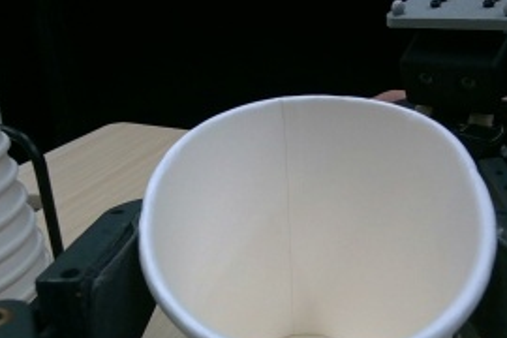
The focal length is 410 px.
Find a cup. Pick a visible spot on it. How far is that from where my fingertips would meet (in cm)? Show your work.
Where the fingertips would meet: at (305, 221), depth ≈ 11.4 cm
Cup: at (314, 250), depth ≈ 14.4 cm
Forward = object depth - fingertip depth = 14.4 - 11.4 = 3.0 cm
Right of the fingertips ≈ 0.6 cm
Down from the fingertips ≈ 1.2 cm
Total distance = sqrt(forward^2 + right^2 + down^2) = sqrt(3.0^2 + 0.6^2 + 1.2^2) = 3.3 cm
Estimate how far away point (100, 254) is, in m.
0.076
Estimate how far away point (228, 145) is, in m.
0.106
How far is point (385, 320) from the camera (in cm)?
12.6
